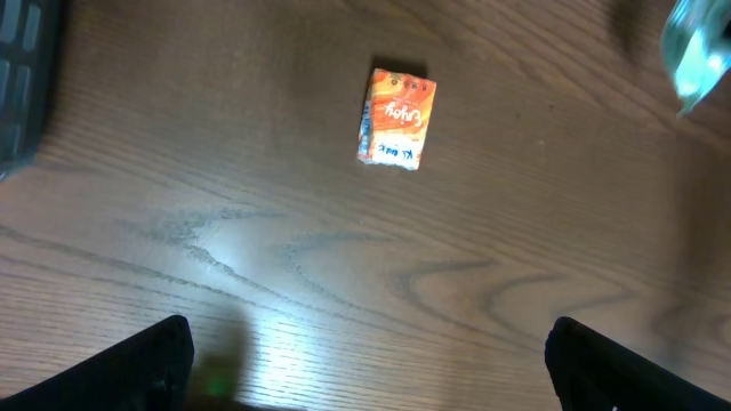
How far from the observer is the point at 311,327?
347 mm

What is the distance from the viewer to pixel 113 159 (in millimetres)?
289

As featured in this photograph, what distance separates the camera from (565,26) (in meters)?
0.354

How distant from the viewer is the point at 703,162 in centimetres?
41.8

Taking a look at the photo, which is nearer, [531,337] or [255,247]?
[255,247]

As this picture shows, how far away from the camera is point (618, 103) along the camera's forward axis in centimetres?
38.1

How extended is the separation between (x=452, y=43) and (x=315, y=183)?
0.176 m

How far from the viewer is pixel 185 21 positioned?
285mm

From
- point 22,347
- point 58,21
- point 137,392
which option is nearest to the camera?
point 137,392

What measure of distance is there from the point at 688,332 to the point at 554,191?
0.914 feet

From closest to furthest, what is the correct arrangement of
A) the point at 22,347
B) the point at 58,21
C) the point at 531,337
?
the point at 58,21
the point at 22,347
the point at 531,337

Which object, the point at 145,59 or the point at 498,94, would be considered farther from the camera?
the point at 498,94

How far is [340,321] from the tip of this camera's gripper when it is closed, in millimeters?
270

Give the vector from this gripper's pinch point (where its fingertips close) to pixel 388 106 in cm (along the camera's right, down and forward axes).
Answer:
(1.7, -11.3, 20.1)

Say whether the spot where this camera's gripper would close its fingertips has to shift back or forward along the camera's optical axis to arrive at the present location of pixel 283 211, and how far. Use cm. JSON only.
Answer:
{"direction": "forward", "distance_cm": 22.9}

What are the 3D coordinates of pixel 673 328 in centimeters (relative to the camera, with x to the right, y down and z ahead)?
(37.3, 14.9, 44.9)

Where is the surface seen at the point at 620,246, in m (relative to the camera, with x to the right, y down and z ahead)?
(0.282, 0.045, 0.411)

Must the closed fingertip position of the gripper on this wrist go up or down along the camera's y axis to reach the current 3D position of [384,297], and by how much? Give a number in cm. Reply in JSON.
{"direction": "down", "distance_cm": 5.4}

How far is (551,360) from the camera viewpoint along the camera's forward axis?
93 millimetres

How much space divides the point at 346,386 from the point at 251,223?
0.615 feet

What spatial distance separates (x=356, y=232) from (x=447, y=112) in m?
0.138

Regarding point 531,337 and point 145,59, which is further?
point 531,337

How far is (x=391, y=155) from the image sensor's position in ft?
0.995

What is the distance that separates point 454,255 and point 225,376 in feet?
0.796

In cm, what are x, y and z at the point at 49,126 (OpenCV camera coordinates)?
(-24.0, -6.0, 27.6)

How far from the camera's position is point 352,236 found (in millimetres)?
342

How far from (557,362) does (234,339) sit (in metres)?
0.306
